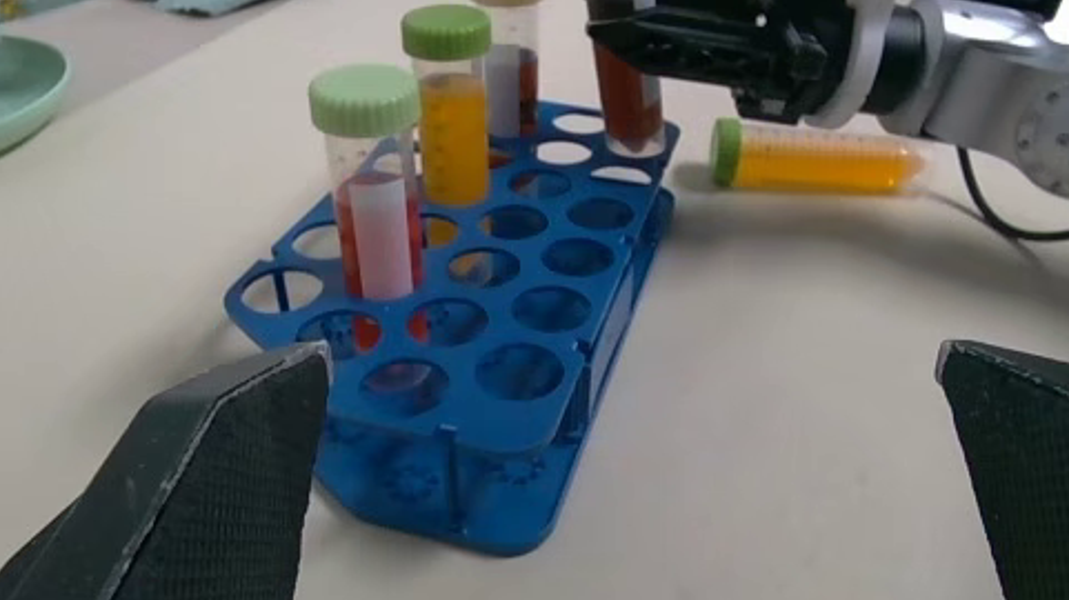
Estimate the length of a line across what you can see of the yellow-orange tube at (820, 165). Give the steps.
True size ≈ 10.9 cm
Opposite edges: (712, 151), (915, 179)
Size in pixels = √((915 − 712)² + (179 − 151)²) = 205 px
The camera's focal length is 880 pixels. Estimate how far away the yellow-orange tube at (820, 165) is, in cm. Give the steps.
Distance from the camera = focal length × true size / size in pixels = 880 × 10.9 / 205 = 46.8 cm
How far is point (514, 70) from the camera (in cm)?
39.8
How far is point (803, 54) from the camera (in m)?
0.36
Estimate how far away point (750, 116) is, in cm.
39.7
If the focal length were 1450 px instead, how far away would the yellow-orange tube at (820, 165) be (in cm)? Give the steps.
Distance from the camera = focal length × true size / size in pixels = 1450 × 10.9 / 205 = 77.1 cm
